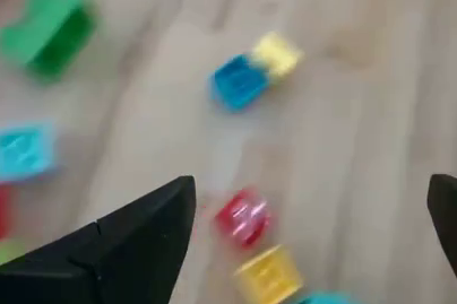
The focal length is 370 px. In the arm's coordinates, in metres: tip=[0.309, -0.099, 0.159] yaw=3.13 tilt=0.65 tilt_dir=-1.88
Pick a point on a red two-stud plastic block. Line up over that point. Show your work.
Red two-stud plastic block: pixel (241, 218)
Where the gripper would land: (247, 210)
Offset right in the image: about -0.004 m
Offset up in the image: about -0.006 m
Image right, in the arm's axes = (cos(yaw), sin(yaw)) = (cos(3.13), sin(3.13)) = (-1.000, 0.012)
Image up, in the arm's axes = (-sin(yaw), cos(yaw)) = (-0.012, -1.000)
Move = offset right * image right + offset up * image up = -0.004 * (-1.000, 0.012) + (-0.006) * (-0.012, -1.000) = (0.004, 0.006) m
Goal = tip + move = (0.309, -0.099) + (0.004, 0.006) = (0.313, -0.093) m
Length of the move = sqrt(0.004^2 + 0.006^2) = 0.007 m
Lined up already (within 0.02 m)? 0.007 < 0.02, so yes
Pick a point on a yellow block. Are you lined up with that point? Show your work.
Yellow block: pixel (269, 276)
Where the gripper would land: (247, 210)
Offset right in the image: about 0.017 m
Offset up in the image: about -0.044 m
Image right, in the arm's axes = (cos(yaw), sin(yaw)) = (cos(3.13), sin(3.13)) = (-1.000, 0.012)
Image up, in the arm's axes = (-sin(yaw), cos(yaw)) = (-0.012, -1.000)
Move = offset right * image right + offset up * image up = 0.017 * (-1.000, 0.012) + (-0.044) * (-0.012, -1.000) = (-0.016, 0.044) m
Goal = tip + move = (0.309, -0.099) + (-0.016, 0.044) = (0.293, -0.055) m
Length of the move = sqrt((-0.016)^2 + 0.044^2) = 0.047 m
Lined up (within 0.02 m)? 0.047 >= 0.02, so no
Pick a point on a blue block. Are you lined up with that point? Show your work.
Blue block: pixel (239, 77)
Where the gripper would land: (247, 210)
Offset right in the image: about -0.009 m
Offset up in the image: about 0.099 m
Image right, in the arm's axes = (cos(yaw), sin(yaw)) = (cos(3.13), sin(3.13)) = (-1.000, 0.012)
Image up, in the arm's axes = (-sin(yaw), cos(yaw)) = (-0.012, -1.000)
Move = offset right * image right + offset up * image up = -0.009 * (-1.000, 0.012) + 0.099 * (-0.012, -1.000) = (0.008, -0.099) m
Goal = tip + move = (0.309, -0.099) + (0.008, -0.099) = (0.317, -0.198) m
Length of the move = sqrt(0.008^2 + (-0.099)^2) = 0.099 m
Lined up (within 0.02 m)? 0.099 >= 0.02, so no
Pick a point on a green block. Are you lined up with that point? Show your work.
Green block: pixel (41, 42)
Where the gripper would land: (247, 210)
Offset right in the image: about -0.144 m
Offset up in the image: about 0.107 m
Image right, in the arm's axes = (cos(yaw), sin(yaw)) = (cos(3.13), sin(3.13)) = (-1.000, 0.012)
Image up, in the arm's axes = (-sin(yaw), cos(yaw)) = (-0.012, -1.000)
Move = offset right * image right + offset up * image up = -0.144 * (-1.000, 0.012) + 0.107 * (-0.012, -1.000) = (0.143, -0.109) m
Goal = tip + move = (0.309, -0.099) + (0.143, -0.109) = (0.452, -0.208) m
Length of the move = sqrt(0.143^2 + (-0.109)^2) = 0.180 m
Lined up (within 0.02 m)? 0.180 >= 0.02, so no
